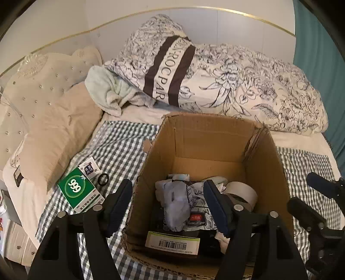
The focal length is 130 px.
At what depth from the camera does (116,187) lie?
1.069 ft

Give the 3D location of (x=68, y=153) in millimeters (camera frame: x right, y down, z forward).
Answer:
(-318, 17, 342)

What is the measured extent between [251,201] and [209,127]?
0.177 m

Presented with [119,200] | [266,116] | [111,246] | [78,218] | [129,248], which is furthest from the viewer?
[266,116]

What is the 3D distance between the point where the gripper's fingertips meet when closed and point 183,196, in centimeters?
5.5

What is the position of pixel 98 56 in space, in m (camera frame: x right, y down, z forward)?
(-0.782, -1.044, 1.101)

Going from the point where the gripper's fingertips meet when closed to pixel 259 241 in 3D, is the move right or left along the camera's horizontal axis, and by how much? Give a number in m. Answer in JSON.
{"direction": "right", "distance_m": 0.058}

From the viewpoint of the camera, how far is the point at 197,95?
0.404 metres

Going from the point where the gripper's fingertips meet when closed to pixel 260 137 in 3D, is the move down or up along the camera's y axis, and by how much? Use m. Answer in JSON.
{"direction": "up", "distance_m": 0.056}

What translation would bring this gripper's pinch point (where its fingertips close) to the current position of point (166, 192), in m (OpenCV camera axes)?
(0.000, 0.035, 0.068)

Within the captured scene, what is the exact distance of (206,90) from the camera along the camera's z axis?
0.393 metres

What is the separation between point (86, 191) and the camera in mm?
241

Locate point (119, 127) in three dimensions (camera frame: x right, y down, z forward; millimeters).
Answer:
(-186, -77, 486)

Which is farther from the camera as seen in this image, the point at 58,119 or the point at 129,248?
the point at 58,119

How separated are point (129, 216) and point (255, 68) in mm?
694

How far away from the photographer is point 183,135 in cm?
31.0

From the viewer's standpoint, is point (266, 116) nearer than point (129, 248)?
No

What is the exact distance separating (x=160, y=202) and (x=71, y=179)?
22.3 centimetres

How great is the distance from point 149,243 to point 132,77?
508 mm

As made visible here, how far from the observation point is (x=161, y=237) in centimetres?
15.2

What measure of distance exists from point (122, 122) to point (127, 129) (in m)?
0.057

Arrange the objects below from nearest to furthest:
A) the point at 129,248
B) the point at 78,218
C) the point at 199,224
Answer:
the point at 78,218 < the point at 129,248 < the point at 199,224

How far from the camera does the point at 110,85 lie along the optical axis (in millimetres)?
518

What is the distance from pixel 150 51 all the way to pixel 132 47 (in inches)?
10.29

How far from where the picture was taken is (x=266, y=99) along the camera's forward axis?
367 millimetres

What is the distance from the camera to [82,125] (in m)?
0.433

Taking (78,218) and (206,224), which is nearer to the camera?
(78,218)
